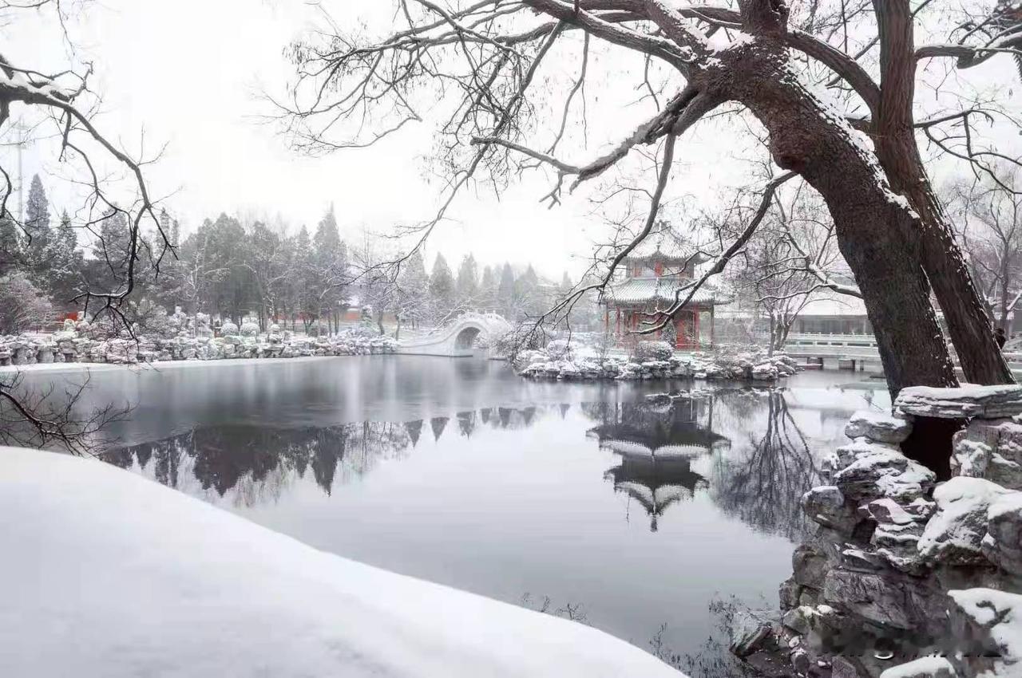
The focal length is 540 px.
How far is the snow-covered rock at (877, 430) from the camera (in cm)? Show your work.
Edges: (846, 423), (910, 432)
Actual size ≈ 37.0 cm
Size in the image = √((910 - 846)² + (432 - 423)²) = 65 px
Depth = focal length × actual size / size in the image = 540 × 37.0 / 65 = 307.4 cm
